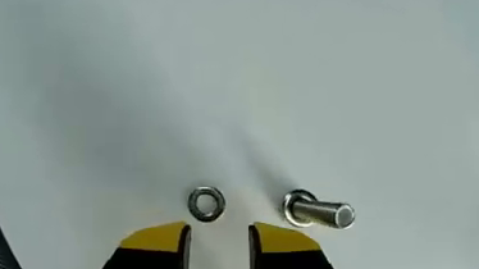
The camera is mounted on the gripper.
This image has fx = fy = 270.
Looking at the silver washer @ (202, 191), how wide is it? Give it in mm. Looks like 19 millimetres.
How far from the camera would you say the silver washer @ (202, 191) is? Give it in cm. It's about 14.1 centimetres away.
